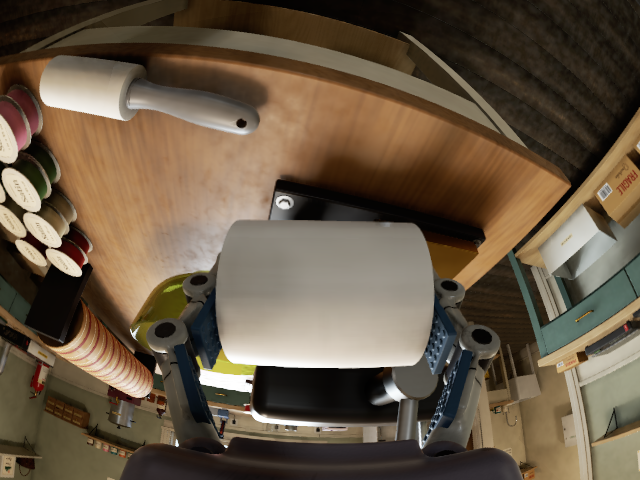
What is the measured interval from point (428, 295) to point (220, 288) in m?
0.076

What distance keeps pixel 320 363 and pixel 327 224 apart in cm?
5.8

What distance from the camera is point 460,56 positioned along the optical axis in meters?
0.892

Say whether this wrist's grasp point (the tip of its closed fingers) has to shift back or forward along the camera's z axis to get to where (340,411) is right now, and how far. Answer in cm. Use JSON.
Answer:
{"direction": "forward", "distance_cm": 8.0}

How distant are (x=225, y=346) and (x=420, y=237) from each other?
0.292 ft

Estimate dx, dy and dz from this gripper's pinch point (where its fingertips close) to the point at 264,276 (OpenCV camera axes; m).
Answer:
(-0.022, -0.008, -0.035)

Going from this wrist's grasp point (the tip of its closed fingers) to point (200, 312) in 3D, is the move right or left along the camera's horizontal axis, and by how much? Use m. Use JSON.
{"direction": "left", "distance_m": 0.045}

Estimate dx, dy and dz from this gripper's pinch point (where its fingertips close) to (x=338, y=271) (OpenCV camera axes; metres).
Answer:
(0.005, -0.009, -0.034)

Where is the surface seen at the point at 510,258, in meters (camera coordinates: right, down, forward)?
(1.214, 0.118, 1.600)

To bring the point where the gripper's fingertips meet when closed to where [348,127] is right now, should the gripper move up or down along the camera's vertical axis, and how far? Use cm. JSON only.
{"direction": "up", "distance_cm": 12.6}

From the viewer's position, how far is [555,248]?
134.1 centimetres

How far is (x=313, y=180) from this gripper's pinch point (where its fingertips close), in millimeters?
193

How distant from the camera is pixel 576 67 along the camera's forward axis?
31.17 inches

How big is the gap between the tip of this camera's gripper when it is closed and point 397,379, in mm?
101

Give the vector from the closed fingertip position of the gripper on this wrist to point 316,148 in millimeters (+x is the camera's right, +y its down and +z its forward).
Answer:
(-5, -111, 142)

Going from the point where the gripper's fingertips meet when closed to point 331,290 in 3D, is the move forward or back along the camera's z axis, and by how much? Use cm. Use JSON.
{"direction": "back", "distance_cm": 3.7}

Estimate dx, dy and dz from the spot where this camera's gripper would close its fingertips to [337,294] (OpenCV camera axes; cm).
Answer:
(0.4, -0.1, -3.7)

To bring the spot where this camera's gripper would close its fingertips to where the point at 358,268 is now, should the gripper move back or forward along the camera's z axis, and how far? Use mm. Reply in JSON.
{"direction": "back", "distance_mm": 34}

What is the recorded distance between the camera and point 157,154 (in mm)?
282

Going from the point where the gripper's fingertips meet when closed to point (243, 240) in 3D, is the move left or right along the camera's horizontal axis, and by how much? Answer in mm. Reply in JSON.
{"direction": "left", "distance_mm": 32}
